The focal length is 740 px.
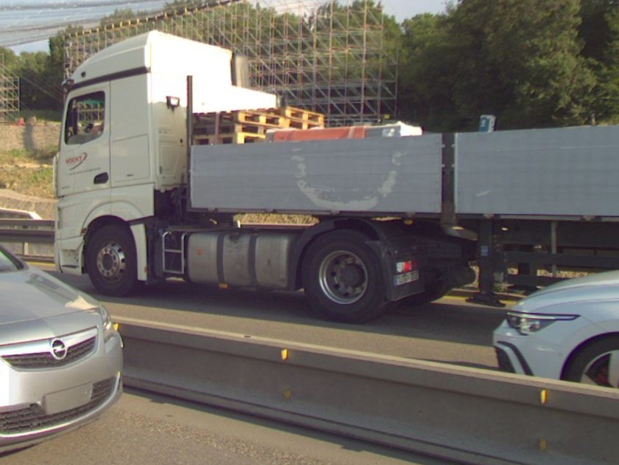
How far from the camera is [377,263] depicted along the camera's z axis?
8.44 metres

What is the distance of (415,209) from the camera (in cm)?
822

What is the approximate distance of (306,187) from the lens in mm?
8765

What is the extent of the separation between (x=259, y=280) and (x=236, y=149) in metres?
1.61

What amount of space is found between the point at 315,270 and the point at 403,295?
39.9 inches

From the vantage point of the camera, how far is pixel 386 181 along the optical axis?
831 cm

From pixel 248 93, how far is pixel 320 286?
3581mm

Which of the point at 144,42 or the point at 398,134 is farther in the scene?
the point at 144,42

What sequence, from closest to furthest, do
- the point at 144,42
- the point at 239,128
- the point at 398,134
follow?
1. the point at 398,134
2. the point at 239,128
3. the point at 144,42

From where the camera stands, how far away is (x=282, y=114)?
429 inches

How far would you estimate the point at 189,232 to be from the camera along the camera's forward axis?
388 inches

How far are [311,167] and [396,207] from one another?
43.1 inches

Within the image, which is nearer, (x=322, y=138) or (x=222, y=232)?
(x=322, y=138)

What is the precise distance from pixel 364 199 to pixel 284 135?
154cm

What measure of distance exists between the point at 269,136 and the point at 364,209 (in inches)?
82.9

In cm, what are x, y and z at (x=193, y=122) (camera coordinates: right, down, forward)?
(-149, -139, 956)

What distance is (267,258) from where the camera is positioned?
9.15 m

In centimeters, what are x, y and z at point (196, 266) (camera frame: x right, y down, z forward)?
(-148, 45, 970)

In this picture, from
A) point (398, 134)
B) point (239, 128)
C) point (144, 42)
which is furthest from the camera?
point (144, 42)

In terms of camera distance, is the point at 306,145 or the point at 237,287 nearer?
the point at 306,145

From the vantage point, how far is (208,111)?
9.60 metres

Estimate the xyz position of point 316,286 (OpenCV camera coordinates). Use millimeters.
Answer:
(68, 602, 8788)

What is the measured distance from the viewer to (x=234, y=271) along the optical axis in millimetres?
9413
